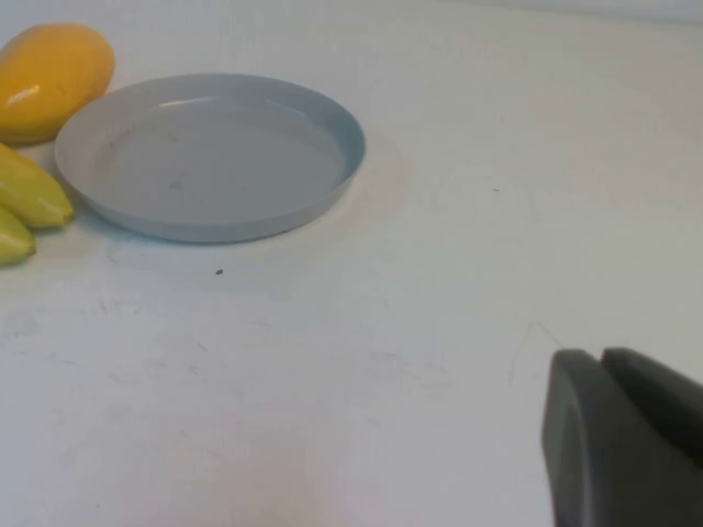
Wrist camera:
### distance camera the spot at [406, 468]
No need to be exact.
The camera is 28 centimetres from the spot at [406, 468].

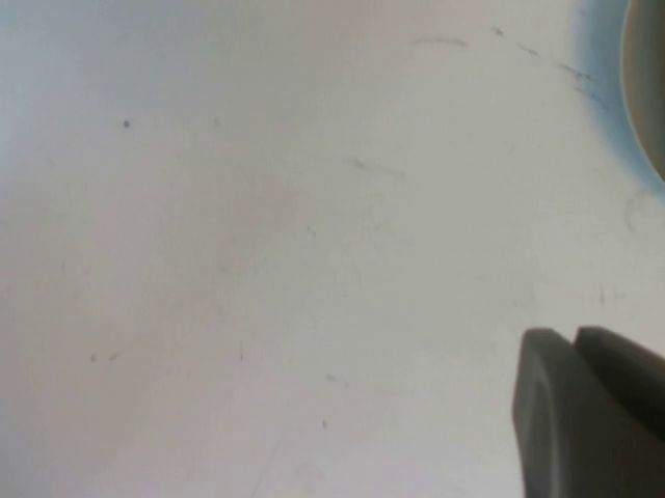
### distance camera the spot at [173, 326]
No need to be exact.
The camera is 31 centimetres from the spot at [173, 326].

